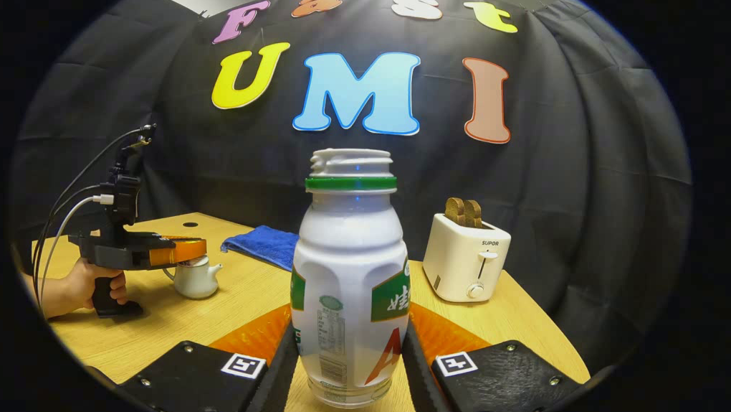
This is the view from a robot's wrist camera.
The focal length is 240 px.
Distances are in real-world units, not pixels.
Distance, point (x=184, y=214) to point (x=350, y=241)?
34.5 in.
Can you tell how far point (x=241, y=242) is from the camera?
18.5 in.
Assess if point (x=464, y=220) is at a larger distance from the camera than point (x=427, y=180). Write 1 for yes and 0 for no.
0
